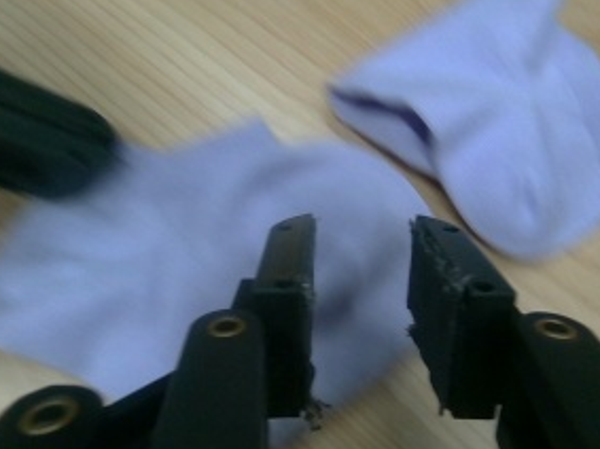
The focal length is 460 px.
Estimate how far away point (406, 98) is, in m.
0.14
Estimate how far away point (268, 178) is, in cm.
14.2
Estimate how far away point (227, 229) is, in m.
0.14
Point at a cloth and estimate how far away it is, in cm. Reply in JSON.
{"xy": [488, 98], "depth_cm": 14.4}
